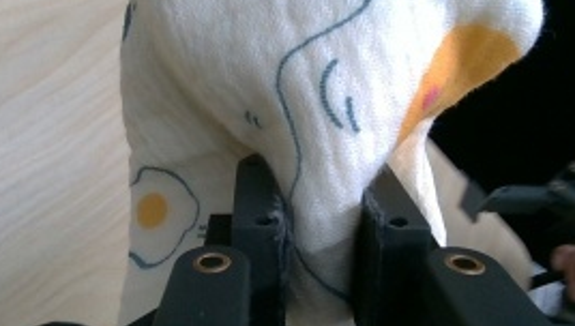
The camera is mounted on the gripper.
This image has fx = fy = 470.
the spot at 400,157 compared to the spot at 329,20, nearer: The spot at 329,20
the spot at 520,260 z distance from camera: 43.6 cm
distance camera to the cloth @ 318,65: 8.4 cm
